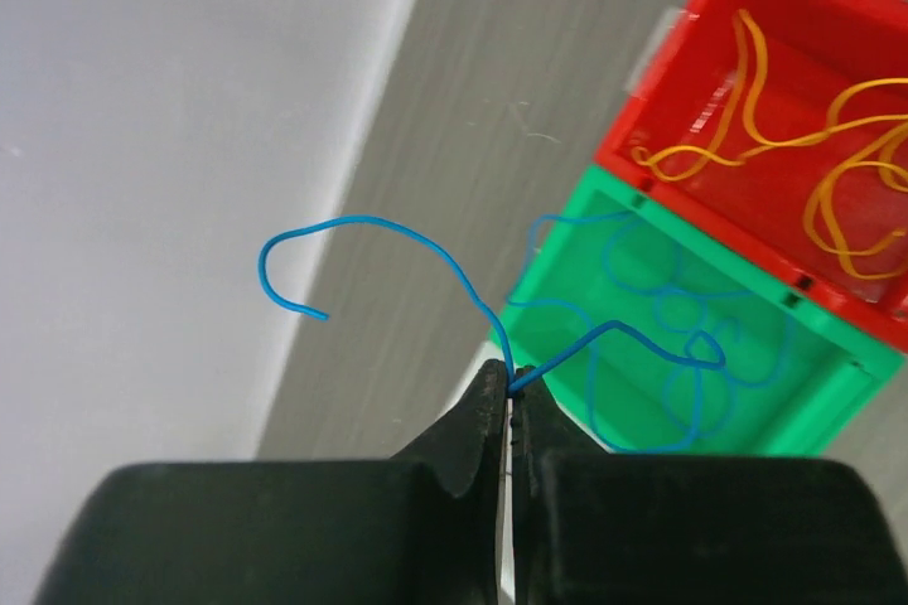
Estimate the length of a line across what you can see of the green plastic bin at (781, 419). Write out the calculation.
Real span ≈ 18.1 cm
Edges: (535, 261), (827, 443)
Span in pixels = √((827 − 535)² + (443 − 261)²) = 344 px
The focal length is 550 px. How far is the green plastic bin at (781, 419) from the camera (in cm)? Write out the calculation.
Distance from the camera = focal length × real span / span in pixels = 550 × 18.1 / 344 = 28.9 cm
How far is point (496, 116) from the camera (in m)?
0.417
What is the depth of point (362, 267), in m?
0.500
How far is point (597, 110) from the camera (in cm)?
37.4
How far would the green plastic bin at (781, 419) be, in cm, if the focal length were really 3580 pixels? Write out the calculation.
Distance from the camera = focal length × real span / span in pixels = 3580 × 18.1 / 344 = 188.4 cm
